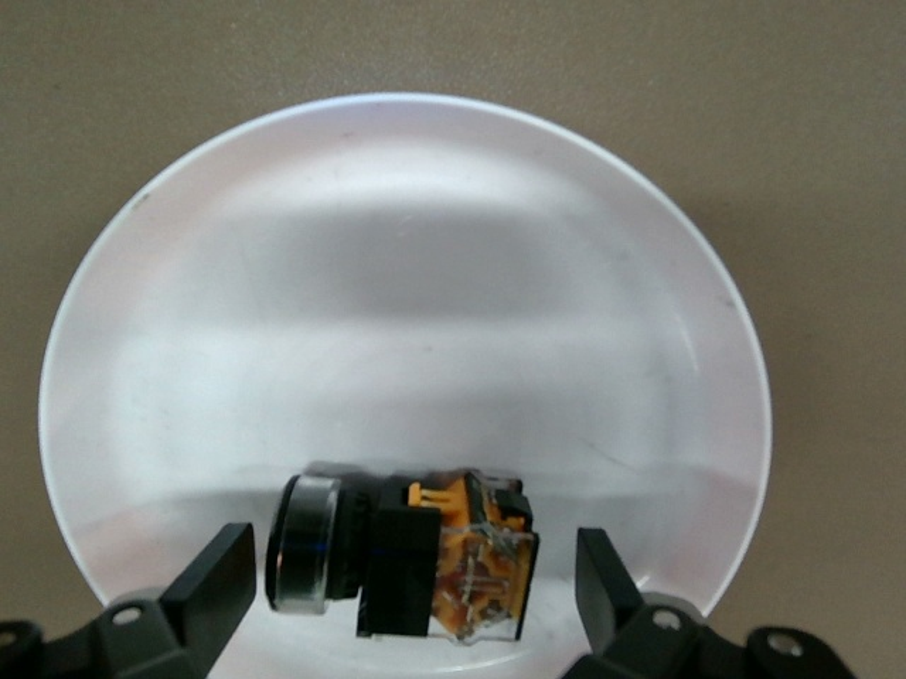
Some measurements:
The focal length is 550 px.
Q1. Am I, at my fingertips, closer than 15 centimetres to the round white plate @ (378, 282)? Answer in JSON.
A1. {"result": true}

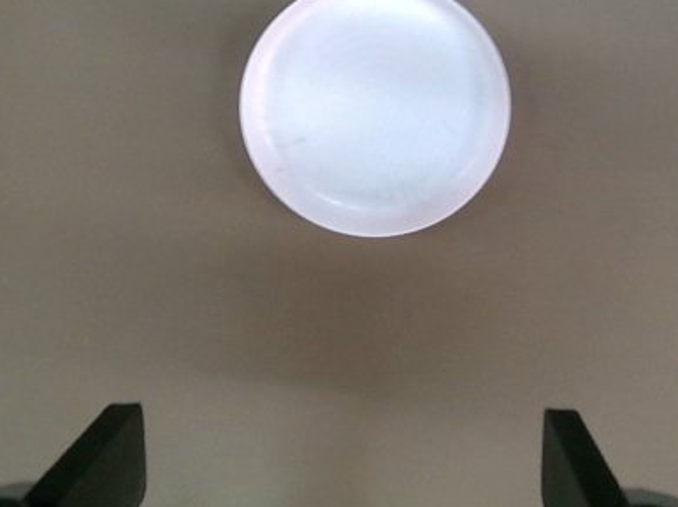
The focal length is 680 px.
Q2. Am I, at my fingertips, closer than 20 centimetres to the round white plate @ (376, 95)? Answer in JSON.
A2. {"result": false}

